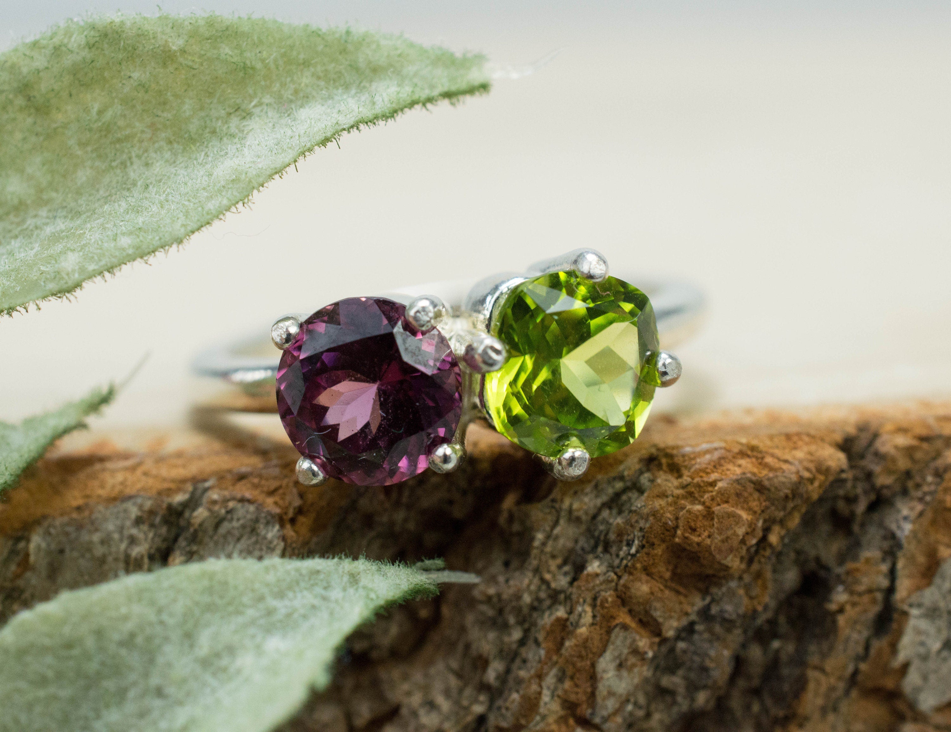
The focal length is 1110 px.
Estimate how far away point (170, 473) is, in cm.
4.2
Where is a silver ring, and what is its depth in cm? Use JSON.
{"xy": [490, 363], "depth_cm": 3.6}
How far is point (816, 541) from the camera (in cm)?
4.0
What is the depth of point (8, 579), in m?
0.04
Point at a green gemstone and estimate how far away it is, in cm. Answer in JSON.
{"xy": [574, 365], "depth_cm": 3.7}
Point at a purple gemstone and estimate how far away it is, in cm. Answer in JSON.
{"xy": [369, 391], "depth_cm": 3.7}
